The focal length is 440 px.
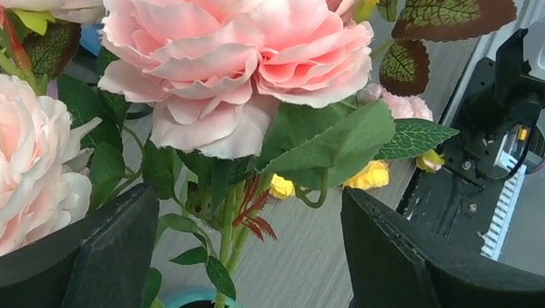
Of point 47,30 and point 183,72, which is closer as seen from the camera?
point 183,72

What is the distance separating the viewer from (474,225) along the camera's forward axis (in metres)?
0.566

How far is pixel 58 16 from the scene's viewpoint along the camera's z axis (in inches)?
4.95

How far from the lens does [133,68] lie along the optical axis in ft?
0.362

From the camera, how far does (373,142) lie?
0.114 meters

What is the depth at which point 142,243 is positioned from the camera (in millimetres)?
133

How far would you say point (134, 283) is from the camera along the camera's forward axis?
4.86 inches

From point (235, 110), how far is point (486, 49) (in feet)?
2.238

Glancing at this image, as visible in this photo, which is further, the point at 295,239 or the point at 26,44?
the point at 295,239

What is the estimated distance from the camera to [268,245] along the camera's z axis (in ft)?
1.662

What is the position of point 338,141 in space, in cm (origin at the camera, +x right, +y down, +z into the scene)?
(1.5, -0.3, 10.5)

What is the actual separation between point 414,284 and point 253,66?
0.056m

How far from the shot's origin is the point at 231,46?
0.094 meters

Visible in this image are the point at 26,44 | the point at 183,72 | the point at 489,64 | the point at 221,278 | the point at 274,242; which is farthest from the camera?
the point at 489,64

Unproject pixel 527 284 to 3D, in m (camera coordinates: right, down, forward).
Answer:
(0.037, 0.019, 0.066)

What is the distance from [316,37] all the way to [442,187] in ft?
1.723

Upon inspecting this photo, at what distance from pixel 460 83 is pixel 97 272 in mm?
646

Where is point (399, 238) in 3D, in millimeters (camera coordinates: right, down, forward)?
(27, 18, 97)

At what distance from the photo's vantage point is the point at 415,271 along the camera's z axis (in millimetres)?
84

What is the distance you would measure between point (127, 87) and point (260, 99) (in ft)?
0.112

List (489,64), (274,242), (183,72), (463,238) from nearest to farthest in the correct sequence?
(183,72) → (274,242) → (463,238) → (489,64)

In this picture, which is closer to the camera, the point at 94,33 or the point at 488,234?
the point at 94,33
